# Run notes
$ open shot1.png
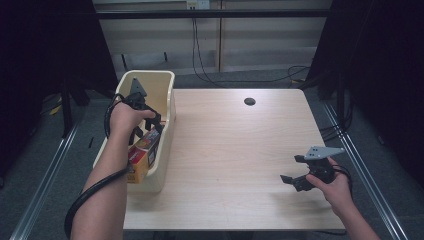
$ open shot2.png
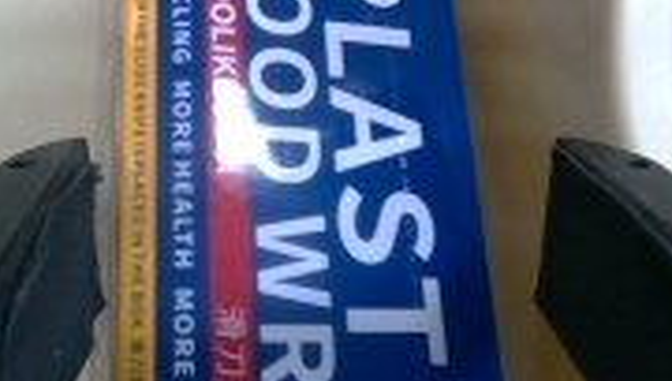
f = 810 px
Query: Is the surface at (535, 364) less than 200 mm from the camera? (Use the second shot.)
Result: Yes
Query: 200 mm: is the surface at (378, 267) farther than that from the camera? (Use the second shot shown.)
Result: No
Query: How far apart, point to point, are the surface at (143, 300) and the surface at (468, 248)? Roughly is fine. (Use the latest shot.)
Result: Best guess: 40 mm.
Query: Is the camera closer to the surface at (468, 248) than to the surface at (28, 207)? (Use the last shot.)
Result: No
